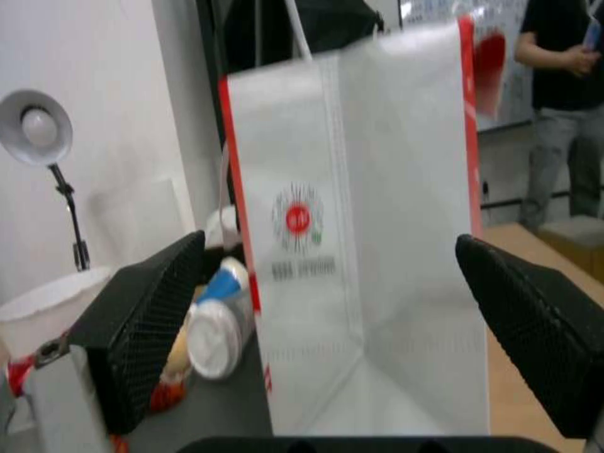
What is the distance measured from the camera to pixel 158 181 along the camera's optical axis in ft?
2.885

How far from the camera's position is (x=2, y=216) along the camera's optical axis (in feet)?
3.481

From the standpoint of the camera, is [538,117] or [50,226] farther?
[538,117]

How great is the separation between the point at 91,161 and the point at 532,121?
2.586 m

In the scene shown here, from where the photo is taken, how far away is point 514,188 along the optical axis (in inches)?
91.69

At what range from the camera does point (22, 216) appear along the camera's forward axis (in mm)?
1039

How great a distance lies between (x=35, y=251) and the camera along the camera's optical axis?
1.051 m

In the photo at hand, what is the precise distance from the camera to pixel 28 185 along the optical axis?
1011 millimetres

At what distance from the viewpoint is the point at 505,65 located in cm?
211.7

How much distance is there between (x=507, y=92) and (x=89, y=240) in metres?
2.558

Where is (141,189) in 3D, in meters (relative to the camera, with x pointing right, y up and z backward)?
(-0.482, 0.093, -0.898)

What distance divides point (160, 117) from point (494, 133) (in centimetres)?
228.4

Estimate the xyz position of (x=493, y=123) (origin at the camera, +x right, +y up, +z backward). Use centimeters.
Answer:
(136.9, 58.3, -218.5)

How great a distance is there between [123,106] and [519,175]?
2517 millimetres

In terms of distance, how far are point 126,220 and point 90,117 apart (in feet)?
0.834

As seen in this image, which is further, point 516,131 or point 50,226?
point 516,131

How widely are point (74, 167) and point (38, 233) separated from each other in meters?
0.255

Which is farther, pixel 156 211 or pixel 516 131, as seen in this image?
pixel 516 131

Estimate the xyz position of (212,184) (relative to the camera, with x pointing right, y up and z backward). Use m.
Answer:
(-0.289, 0.111, -0.964)

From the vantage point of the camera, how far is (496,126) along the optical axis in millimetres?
2192

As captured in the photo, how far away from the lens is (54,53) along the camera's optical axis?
903mm
